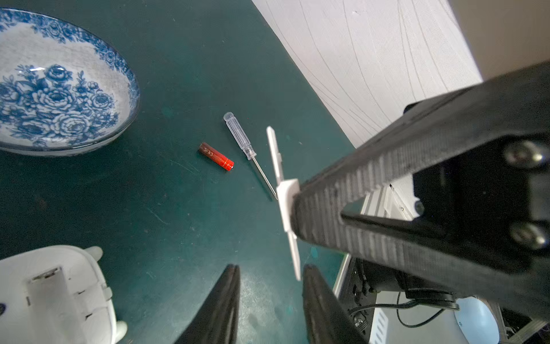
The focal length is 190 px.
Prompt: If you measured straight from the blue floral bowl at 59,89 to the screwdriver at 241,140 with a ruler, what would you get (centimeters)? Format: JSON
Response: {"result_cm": 18.9}

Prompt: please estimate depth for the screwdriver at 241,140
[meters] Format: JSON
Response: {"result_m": 0.289}

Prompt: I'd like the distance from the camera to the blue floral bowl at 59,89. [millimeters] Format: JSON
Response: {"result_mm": 174}

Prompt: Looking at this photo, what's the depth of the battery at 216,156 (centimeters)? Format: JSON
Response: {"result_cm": 25.1}

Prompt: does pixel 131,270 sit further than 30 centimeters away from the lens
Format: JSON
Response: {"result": false}

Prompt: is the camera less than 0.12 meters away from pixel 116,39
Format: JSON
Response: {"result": false}

